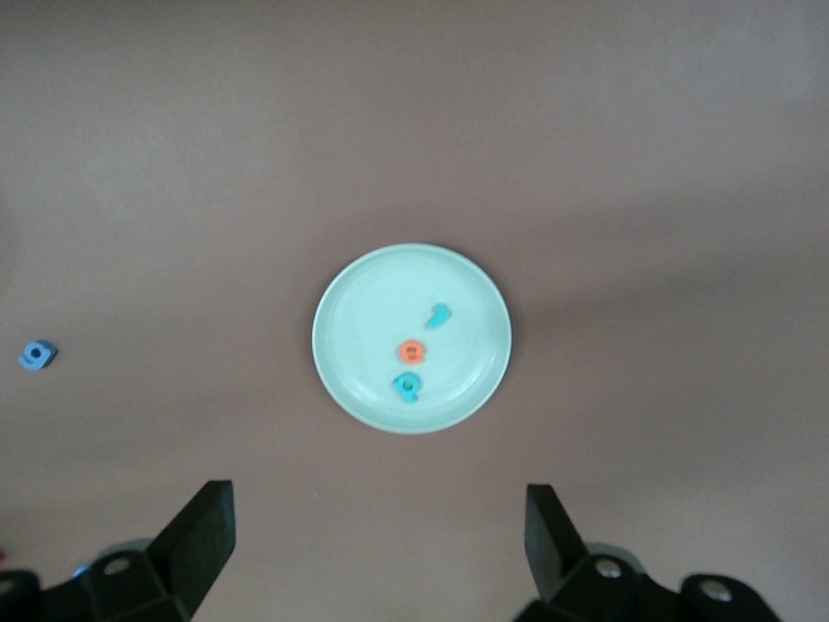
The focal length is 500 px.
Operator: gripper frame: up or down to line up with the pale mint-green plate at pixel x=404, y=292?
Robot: Up.
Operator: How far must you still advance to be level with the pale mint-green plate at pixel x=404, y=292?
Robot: 34.9 centimetres.
